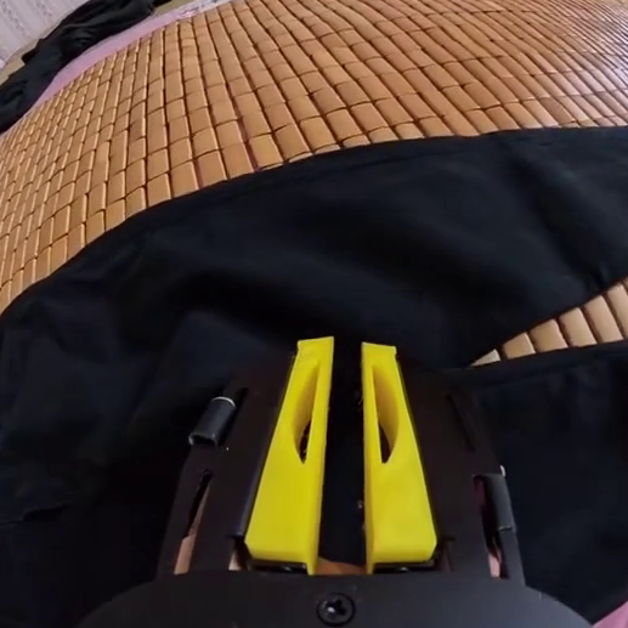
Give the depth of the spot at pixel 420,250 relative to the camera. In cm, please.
Approximately 22.9 centimeters
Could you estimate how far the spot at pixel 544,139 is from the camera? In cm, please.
Approximately 25.7 centimeters
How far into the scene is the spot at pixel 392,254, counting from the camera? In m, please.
Approximately 0.231 meters
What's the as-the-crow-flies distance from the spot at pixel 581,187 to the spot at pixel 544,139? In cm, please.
Approximately 6.4 centimeters
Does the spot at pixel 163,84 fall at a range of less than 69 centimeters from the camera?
Yep
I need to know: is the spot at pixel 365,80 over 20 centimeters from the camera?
Yep
